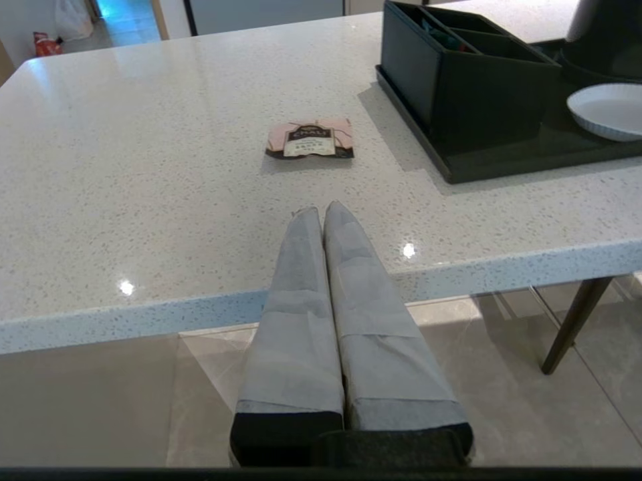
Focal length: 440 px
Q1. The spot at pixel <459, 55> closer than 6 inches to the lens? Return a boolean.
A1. false

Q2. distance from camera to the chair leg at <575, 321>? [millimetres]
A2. 1126 millimetres

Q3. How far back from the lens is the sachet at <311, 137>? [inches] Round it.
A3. 18 inches

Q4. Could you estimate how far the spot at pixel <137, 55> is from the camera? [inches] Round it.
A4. 27 inches

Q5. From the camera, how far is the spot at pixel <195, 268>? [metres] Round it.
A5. 0.33 metres

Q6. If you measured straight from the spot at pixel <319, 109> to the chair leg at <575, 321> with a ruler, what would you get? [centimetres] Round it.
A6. 94 centimetres

